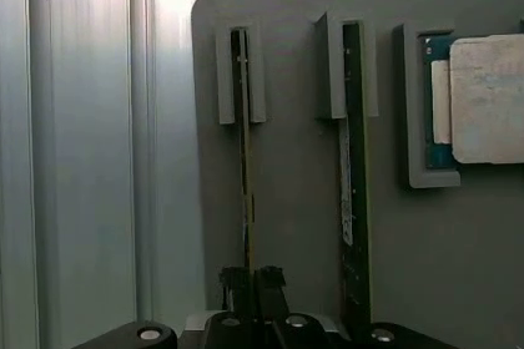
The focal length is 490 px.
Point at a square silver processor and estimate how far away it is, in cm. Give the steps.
Pixel: (509, 106)
Opposite edges: (512, 35), (512, 162)
Apparent span = 162 - 35 = 127 px
Physical span ≈ 4.3 cm
Depth = focal length * physical span / apparent span = 490 * 4.3 / 127 = 16.6 cm
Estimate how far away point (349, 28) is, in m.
0.156
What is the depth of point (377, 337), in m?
0.101
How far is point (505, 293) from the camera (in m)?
0.179
